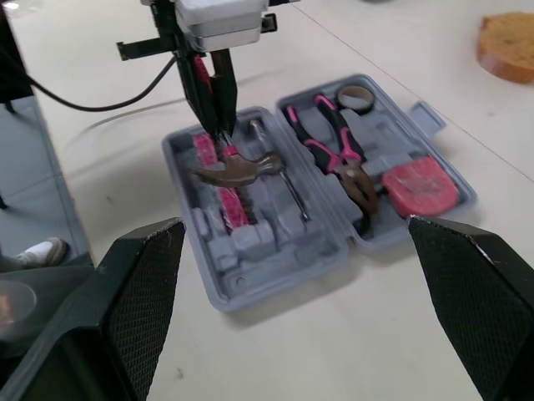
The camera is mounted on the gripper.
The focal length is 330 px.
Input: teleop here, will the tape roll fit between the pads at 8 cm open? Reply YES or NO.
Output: YES
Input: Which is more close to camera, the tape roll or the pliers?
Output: the pliers
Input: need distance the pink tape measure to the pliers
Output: 6.7 cm
